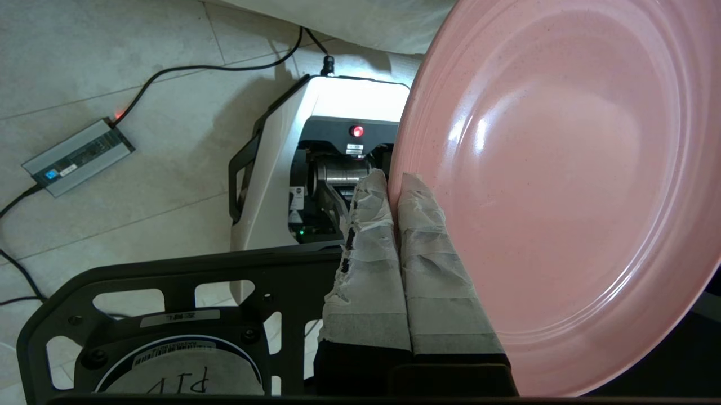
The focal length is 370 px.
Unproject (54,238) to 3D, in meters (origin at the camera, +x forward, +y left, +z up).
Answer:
(0.929, 0.787, -0.081)

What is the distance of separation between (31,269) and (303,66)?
0.886 meters

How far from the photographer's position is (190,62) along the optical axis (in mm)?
922

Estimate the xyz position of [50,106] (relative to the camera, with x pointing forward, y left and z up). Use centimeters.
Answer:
(85.2, 73.1, 23.7)

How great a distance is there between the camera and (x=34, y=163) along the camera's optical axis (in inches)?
33.07

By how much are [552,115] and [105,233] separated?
1.115 metres

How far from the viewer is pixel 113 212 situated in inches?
37.73

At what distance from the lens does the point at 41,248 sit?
36.47 inches

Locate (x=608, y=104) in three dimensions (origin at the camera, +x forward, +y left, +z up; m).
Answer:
(0.171, -0.116, 0.048)

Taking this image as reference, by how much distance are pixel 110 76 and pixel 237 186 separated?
0.407 metres

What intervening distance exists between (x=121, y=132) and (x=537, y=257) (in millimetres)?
1026

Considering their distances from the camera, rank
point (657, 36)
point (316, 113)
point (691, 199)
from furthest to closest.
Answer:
point (316, 113) → point (691, 199) → point (657, 36)

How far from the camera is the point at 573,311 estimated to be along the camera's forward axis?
193 millimetres

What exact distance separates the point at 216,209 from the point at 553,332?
100.0cm

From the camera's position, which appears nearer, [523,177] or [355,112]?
[523,177]

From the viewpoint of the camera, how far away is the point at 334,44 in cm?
102.7

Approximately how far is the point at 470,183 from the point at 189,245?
1047 mm

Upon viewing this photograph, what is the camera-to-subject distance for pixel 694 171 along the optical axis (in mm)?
182

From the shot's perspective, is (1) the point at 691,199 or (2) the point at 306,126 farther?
(2) the point at 306,126

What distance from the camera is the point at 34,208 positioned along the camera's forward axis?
2.942 feet

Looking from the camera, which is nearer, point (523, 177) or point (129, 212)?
point (523, 177)

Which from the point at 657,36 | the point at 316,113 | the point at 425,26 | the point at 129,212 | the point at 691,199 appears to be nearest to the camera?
the point at 657,36

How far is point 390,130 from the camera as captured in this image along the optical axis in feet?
2.945
